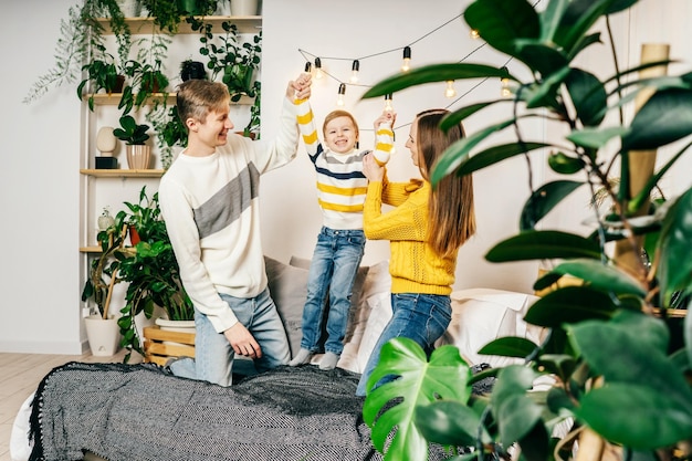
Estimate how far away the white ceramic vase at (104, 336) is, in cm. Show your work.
Edge pixels: (98, 314), (98, 357)
Actual span ≈ 31.0 cm
Span in pixels = 357 - 314 = 43 px
Focal length ≈ 650 px
Depth = focal length × actual span / span in pixels = 650 × 31.0 / 43 = 468.6 cm
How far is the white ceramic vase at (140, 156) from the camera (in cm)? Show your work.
Edge pixels: (138, 144), (138, 170)
Actual span ≈ 19.2 cm
Span in pixels = 170 - 144 = 26 px
Depth = focal length × actual span / span in pixels = 650 × 19.2 / 26 = 480.0 cm
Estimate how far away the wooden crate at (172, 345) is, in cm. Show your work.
Edge pixels: (143, 344), (194, 344)
Actual span ≈ 28.5 cm
Span in pixels = 194 - 143 = 51 px
Depth = focal length × actual span / span in pixels = 650 × 28.5 / 51 = 363.2 cm
